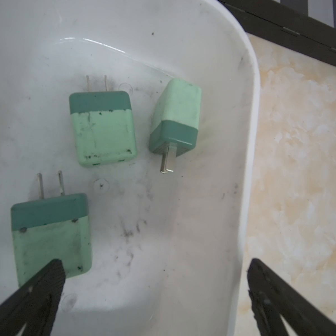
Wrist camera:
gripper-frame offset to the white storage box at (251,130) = 56 millimetres to the right, 54 millimetres up, 47 millimetres forward
